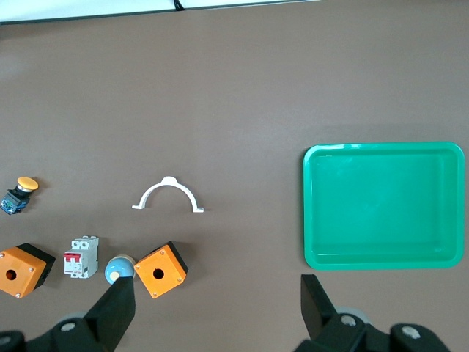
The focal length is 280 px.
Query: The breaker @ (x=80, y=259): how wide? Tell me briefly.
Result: About 6.6 cm across.
